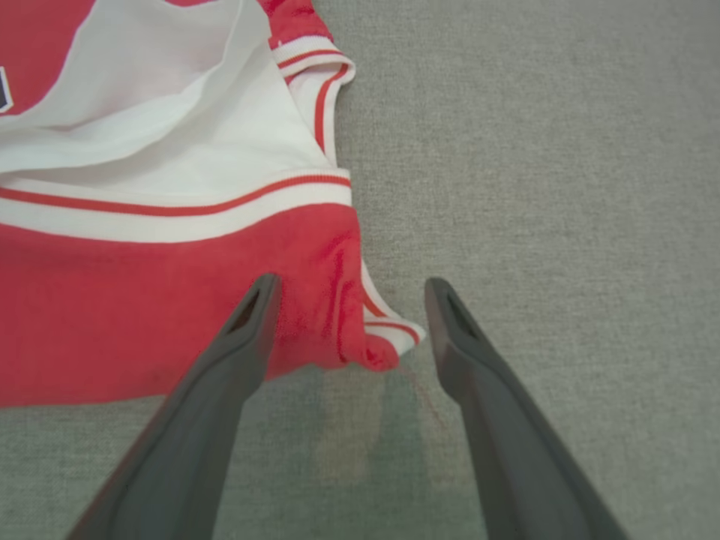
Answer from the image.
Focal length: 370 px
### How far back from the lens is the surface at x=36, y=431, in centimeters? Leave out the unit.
12.0

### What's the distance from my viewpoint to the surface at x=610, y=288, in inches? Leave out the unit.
6.1

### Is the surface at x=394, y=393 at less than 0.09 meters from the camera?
No

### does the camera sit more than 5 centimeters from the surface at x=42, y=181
Yes

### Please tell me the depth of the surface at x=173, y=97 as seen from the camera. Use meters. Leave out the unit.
0.144

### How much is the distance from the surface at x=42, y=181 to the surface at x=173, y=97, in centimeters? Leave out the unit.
5.9

